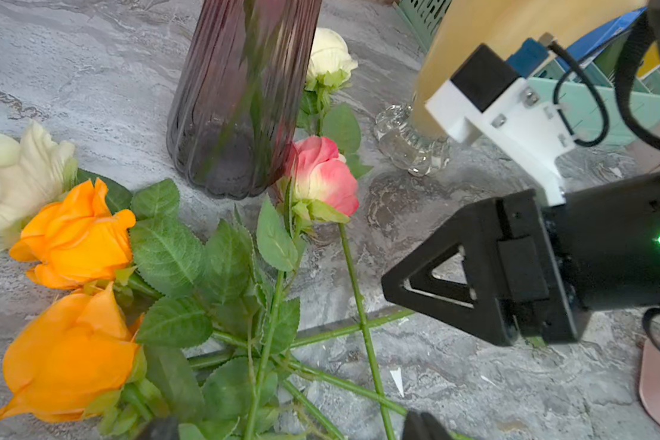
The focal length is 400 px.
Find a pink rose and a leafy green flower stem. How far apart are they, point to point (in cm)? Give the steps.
Pink rose: pixel (318, 174), depth ~ 30.7 cm
Leafy green flower stem: pixel (378, 380), depth ~ 29.0 cm
Difference in the image plane ~ 14.7 cm
Depth difference = 30.7 - 29.0 = 1.7 cm
Straight-line distance = sqrt(difference in the image plane**2 + depth difference**2) = sqrt(14.7**2 + 1.7**2) = 14.8 cm
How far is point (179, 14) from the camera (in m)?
0.447
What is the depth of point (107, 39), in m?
0.393
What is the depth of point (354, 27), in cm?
55.2
